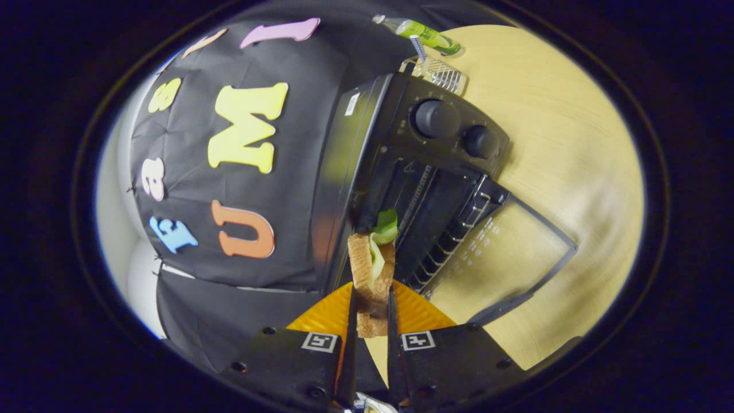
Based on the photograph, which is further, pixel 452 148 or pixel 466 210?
pixel 466 210

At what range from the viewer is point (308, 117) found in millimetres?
490

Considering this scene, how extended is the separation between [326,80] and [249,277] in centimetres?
105.1

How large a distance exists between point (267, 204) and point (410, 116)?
0.637 metres

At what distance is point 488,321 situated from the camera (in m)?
0.161

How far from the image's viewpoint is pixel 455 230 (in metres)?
0.215

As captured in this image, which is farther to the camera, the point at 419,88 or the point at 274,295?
the point at 274,295

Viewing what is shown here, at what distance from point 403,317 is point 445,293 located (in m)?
0.225

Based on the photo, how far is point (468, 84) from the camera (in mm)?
217

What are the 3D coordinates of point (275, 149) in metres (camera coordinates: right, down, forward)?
(-0.320, -0.227, 0.519)

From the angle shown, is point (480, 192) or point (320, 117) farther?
point (320, 117)

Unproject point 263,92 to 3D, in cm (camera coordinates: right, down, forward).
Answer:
(-36.2, -44.5, 40.2)

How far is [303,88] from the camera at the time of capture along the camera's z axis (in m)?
0.430

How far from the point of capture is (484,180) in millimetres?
185

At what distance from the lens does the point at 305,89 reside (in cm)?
43.6

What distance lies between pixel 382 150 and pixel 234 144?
0.624m

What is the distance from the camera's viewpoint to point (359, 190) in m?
0.152
